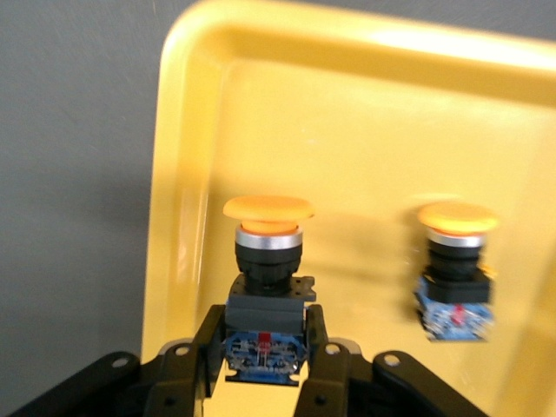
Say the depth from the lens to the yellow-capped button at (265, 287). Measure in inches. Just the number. 5.7
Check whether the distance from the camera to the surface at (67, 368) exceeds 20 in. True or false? false
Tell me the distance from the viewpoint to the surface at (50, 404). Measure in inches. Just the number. 3.6
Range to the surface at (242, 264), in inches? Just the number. 5.7
